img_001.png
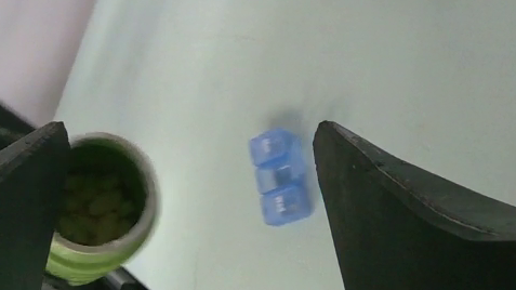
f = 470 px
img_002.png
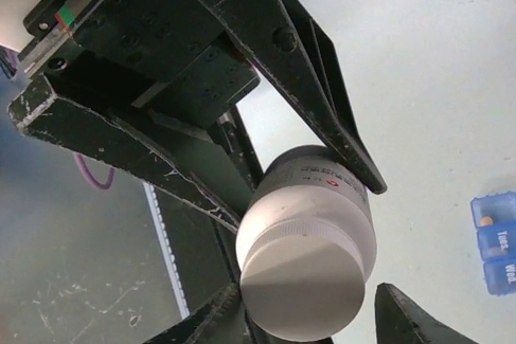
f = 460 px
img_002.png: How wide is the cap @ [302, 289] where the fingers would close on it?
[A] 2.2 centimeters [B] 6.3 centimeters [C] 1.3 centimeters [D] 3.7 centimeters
D
